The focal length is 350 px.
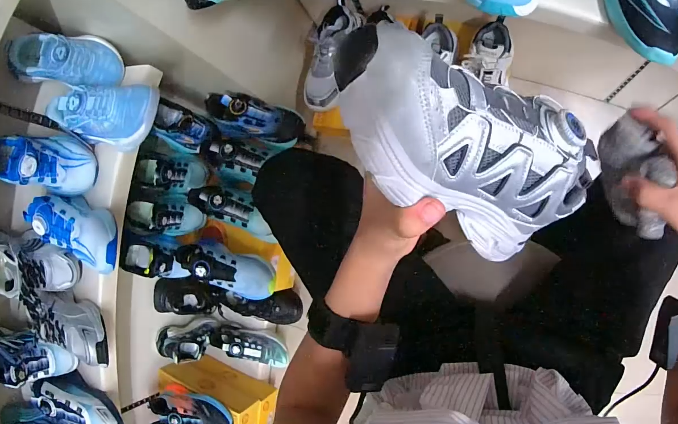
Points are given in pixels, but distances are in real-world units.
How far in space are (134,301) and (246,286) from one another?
1.161ft

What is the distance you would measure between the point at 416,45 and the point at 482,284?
1.351 feet

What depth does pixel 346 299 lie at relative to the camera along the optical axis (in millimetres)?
285

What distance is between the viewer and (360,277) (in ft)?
0.901

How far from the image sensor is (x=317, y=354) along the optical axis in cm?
29.7

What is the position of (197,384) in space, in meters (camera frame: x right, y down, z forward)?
(-0.433, 0.489, 0.877)

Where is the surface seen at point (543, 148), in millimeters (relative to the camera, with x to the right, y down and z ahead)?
(123, -40, 184)

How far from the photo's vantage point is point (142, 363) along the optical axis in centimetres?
80.4

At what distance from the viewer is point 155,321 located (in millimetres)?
844

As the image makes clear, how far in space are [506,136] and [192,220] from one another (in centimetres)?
75.3

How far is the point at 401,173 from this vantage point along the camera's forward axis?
18.6cm

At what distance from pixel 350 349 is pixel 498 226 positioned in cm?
16.3

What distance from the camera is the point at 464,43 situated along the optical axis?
26.67 inches

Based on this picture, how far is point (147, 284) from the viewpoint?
813 mm

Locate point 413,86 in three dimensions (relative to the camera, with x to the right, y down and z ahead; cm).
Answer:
(3.4, -5.9, 15.5)

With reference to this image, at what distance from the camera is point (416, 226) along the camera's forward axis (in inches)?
7.85
